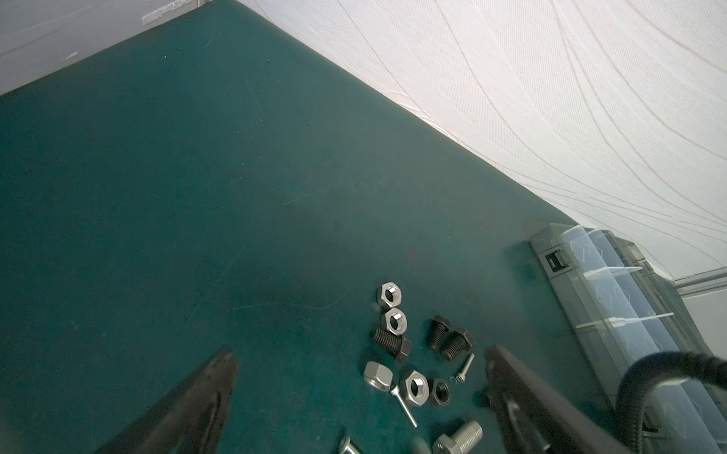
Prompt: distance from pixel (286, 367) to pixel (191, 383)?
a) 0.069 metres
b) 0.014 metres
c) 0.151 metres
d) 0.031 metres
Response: c

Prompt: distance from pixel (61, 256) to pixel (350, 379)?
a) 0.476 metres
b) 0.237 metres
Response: b

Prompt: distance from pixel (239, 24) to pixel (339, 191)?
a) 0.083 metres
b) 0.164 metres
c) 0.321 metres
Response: c

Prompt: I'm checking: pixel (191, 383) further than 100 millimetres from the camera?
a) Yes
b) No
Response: b

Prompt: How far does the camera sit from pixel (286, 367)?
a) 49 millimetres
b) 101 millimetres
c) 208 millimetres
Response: c

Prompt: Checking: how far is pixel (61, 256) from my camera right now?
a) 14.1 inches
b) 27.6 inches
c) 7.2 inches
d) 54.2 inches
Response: c

